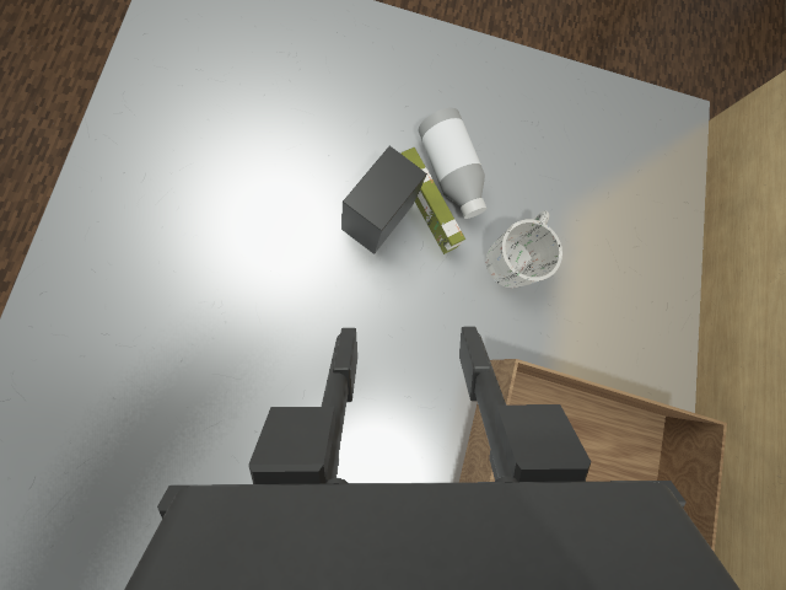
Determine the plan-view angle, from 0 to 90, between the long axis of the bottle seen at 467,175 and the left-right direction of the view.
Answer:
70 deg
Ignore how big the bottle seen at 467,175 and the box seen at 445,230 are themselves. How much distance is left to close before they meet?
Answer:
0.4 inches
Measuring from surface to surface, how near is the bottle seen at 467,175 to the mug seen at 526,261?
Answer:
1.5 inches
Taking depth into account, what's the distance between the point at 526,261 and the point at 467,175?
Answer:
5.6 inches
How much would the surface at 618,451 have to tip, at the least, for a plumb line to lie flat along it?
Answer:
90 deg
